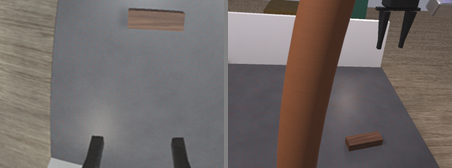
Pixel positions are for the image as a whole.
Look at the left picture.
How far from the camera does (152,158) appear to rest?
56.5cm

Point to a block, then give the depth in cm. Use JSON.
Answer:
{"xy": [156, 19], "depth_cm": 35.2}

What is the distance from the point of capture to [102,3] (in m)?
0.370

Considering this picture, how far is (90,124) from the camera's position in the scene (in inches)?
20.56

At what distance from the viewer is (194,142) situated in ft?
1.712

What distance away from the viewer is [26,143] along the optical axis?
154.7 cm

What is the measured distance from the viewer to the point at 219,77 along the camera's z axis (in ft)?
1.374
